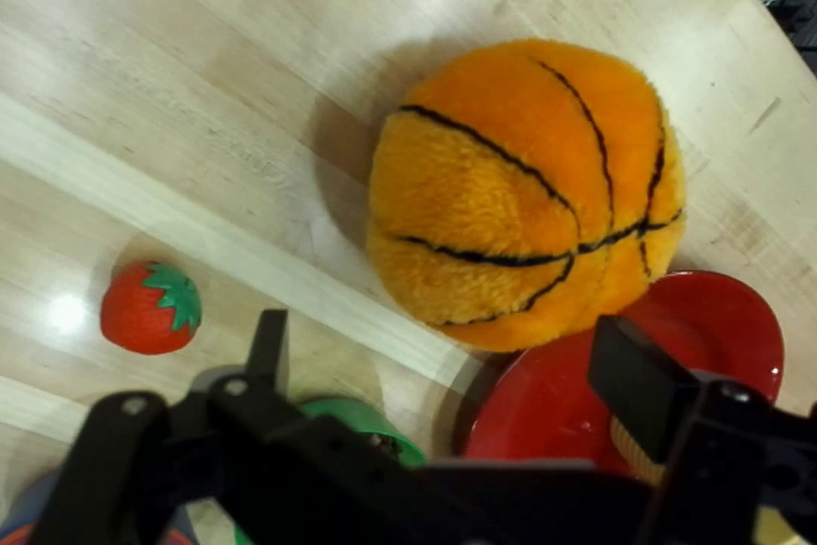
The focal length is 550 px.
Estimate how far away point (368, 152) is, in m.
0.287
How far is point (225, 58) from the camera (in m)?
0.252
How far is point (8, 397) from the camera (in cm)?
29.3
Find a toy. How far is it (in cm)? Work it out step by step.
Location: (529, 196)
Endpoints: (366, 245), (676, 140)
Span in pixels = √((676 - 366)² + (245 - 140)²) = 327 px
Actual span ≈ 13.0 cm
Distance from the camera = focal length · actual span / span in pixels = 550 · 13.0 / 327 = 21.9 cm
